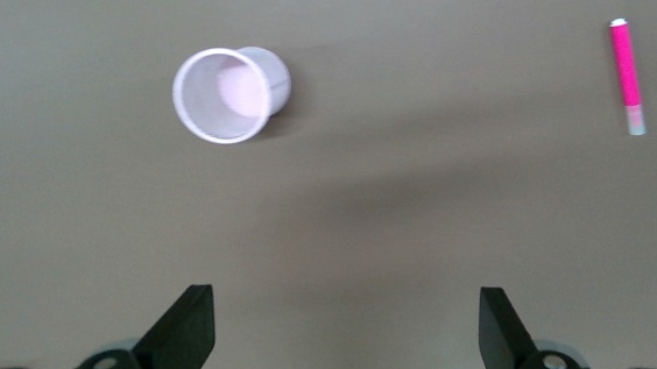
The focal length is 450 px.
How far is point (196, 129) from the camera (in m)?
0.418
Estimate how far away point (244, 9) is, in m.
0.479
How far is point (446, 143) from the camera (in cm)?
51.2
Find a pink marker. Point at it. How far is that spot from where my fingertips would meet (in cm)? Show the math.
Where the fingertips would meet: at (348, 296), depth ~ 16.4 cm
Pink marker: at (620, 28), depth ~ 46.5 cm
Ahead = object depth - fingertip depth = 46.5 - 16.4 = 30.1 cm
Right of the fingertips ~ 26.3 cm
Down from the fingertips ~ -16.4 cm
Straight-line distance = sqrt(ahead**2 + right**2 + down**2) = sqrt(30.1**2 + 26.3**2 + (-16.4)**2) = 43.2 cm
